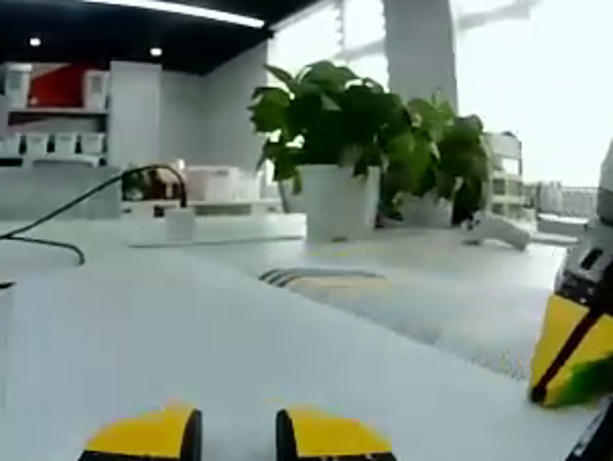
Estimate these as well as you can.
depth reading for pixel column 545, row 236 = 2.6 feet
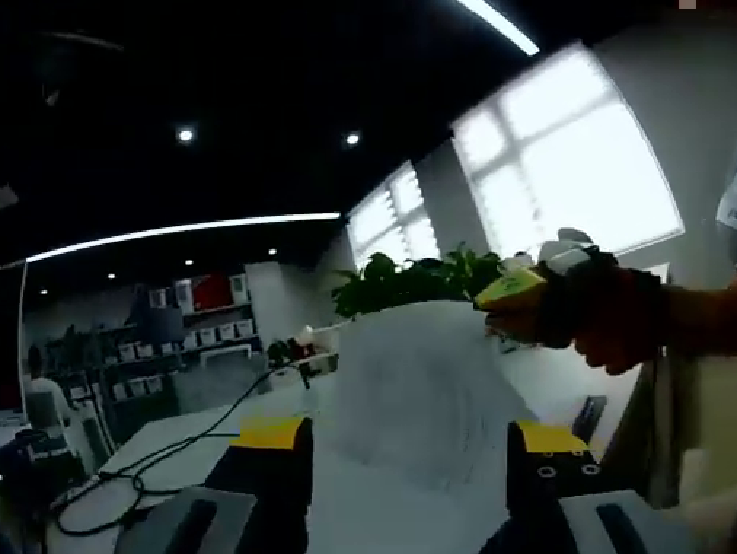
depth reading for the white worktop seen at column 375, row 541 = 0.5 feet
